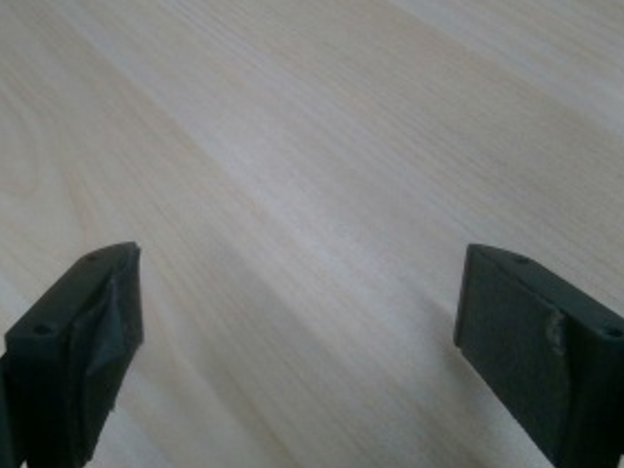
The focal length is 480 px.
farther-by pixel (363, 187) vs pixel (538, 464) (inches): 1
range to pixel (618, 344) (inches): 3
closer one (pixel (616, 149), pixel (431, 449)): pixel (431, 449)
